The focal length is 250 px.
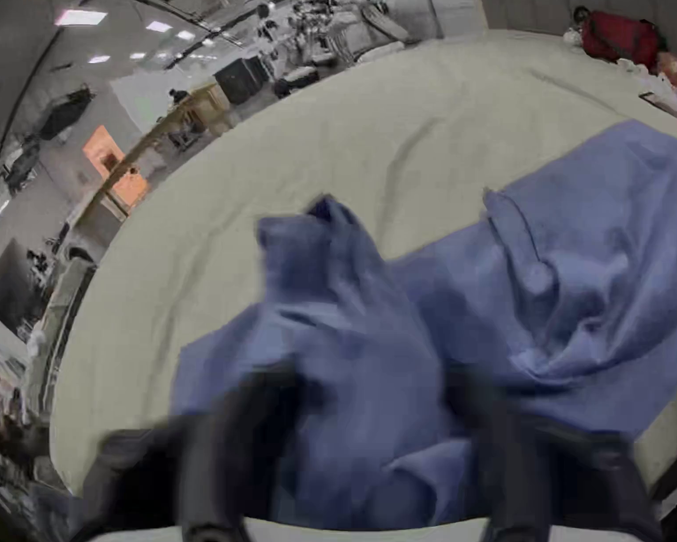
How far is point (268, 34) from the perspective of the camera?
2.254 m

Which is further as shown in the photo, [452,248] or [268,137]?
[268,137]

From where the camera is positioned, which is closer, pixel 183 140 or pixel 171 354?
pixel 171 354

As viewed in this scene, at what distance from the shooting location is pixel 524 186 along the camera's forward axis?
0.136m

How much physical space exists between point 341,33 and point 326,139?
4075 mm

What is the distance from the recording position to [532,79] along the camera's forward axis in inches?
8.83

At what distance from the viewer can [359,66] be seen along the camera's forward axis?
2.299ft

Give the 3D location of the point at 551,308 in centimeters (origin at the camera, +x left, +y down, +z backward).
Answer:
(-10.0, 2.1, -9.1)

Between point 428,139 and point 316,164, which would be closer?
point 428,139

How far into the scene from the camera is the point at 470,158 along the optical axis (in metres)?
0.179

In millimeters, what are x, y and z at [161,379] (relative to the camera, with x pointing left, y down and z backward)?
(167, 104, -187)

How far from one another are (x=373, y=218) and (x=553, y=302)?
5.31 inches

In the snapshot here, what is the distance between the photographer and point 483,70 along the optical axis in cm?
29.9

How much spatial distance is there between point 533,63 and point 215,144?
97.4 centimetres

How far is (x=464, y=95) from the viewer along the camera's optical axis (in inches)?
10.10

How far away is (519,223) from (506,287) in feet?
0.151

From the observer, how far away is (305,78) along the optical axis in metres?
2.757

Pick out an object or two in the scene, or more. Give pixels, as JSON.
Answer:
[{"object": "shirt", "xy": [584, 272]}]
